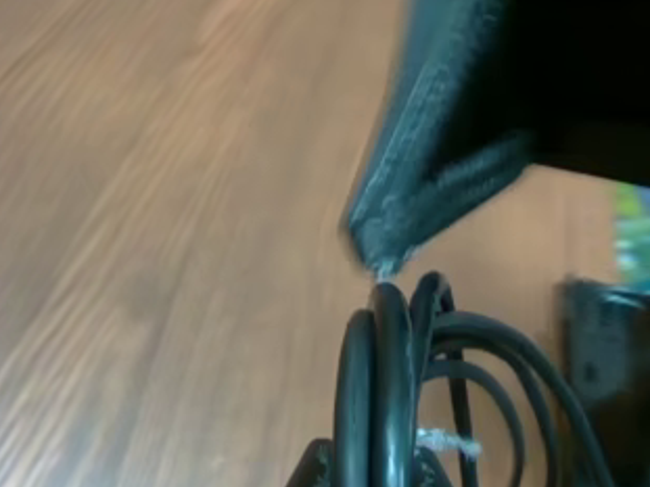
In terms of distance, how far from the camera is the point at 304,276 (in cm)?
51.1

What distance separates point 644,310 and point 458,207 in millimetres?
279

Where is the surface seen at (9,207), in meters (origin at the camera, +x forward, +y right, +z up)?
(0.496, -0.220, 0.025)

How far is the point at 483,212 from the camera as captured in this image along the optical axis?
59.3 centimetres

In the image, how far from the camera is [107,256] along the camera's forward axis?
48.8cm

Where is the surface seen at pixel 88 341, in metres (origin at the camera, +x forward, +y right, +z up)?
(0.447, -0.149, -0.063)

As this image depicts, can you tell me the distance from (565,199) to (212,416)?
0.385 meters

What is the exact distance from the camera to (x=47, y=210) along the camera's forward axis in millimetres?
501

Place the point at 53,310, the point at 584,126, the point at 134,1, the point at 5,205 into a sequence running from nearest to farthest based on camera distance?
the point at 584,126, the point at 53,310, the point at 5,205, the point at 134,1

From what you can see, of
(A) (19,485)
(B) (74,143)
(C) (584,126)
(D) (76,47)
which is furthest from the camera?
(D) (76,47)

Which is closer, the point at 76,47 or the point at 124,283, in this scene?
the point at 124,283

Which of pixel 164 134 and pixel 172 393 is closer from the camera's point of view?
pixel 172 393

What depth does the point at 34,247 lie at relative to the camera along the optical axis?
0.480 metres

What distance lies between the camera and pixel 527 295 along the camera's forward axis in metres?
0.546

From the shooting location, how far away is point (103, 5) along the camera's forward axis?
0.648 m

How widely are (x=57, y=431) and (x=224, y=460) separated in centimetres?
9.8

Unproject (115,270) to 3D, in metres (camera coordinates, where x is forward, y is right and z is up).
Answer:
(0.483, -0.143, -0.019)

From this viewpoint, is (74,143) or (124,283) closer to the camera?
(124,283)

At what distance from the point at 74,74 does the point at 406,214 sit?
51.7 cm

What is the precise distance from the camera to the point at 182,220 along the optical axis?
519 millimetres

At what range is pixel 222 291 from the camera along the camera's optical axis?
0.490 meters

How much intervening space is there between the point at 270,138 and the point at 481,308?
0.229m

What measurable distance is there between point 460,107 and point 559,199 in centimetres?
51.1
